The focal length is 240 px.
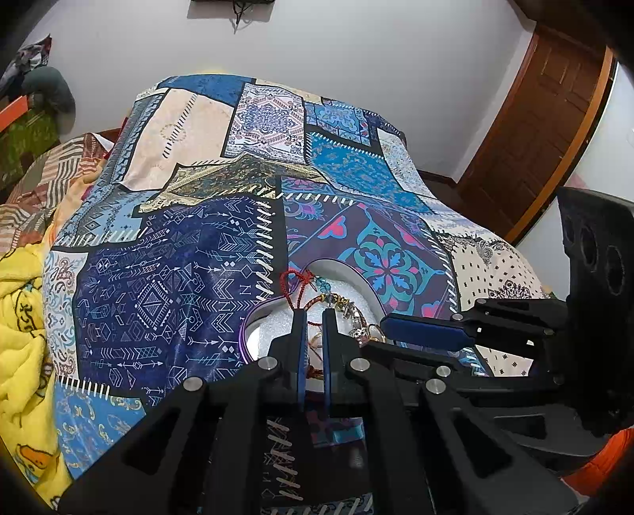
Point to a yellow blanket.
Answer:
(20, 349)

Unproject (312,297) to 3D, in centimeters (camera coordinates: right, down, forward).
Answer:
(-0.4, 2.9, 16.4)

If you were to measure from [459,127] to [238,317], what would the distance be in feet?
7.025

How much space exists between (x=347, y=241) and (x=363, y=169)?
359mm

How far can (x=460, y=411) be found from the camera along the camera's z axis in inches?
2.04

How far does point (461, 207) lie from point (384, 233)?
2.029m

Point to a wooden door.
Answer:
[535,119]

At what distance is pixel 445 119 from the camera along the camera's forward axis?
4.818 feet

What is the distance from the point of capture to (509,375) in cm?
19.2

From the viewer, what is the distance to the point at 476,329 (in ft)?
0.386

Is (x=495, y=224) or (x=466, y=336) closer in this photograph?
(x=466, y=336)

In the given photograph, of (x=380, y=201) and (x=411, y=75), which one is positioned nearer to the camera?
(x=380, y=201)

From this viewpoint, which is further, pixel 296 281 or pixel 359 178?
pixel 359 178

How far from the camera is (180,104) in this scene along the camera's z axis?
14.64 inches

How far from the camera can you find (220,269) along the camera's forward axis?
0.561ft

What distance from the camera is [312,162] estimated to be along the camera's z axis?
18.48 inches

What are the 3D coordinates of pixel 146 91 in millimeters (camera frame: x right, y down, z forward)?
(-389, -370, 350)

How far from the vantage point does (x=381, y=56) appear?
1026 millimetres

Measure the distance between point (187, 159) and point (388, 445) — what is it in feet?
1.453
